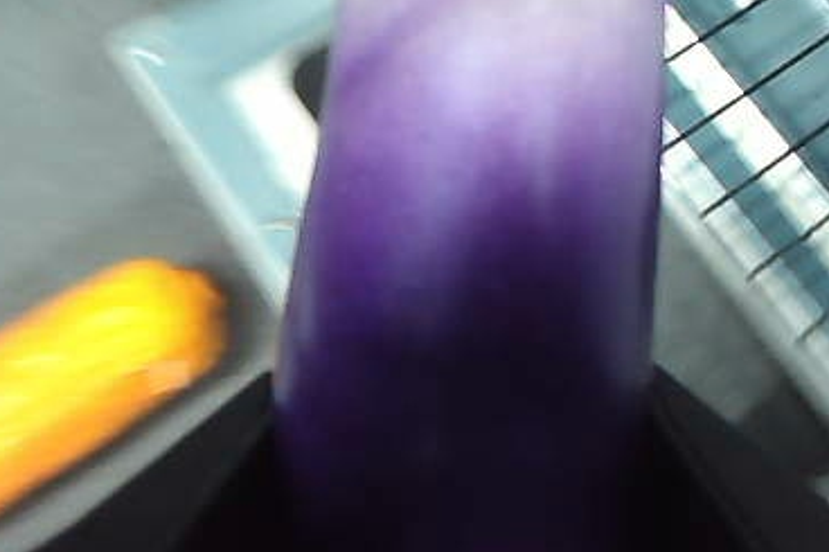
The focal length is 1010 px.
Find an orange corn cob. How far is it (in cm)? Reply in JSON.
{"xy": [34, 397], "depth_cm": 29.7}
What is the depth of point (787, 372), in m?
0.371
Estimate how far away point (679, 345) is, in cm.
37.4
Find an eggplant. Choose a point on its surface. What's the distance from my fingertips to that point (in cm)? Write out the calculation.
Where the fingertips would meet: at (463, 403), depth: about 12.3 cm
Eggplant: at (465, 366), depth: about 8.6 cm
Forward = object depth - fingertip depth = 8.6 - 12.3 = -3.7 cm
Right of the fingertips: about 0.0 cm
Down from the fingertips: about -1.2 cm
Total distance = sqrt(forward^2 + right^2 + down^2) = sqrt((-3.7)^2 + 0.0^2 + (-1.2)^2) = 3.9 cm
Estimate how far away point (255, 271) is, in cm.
36.3
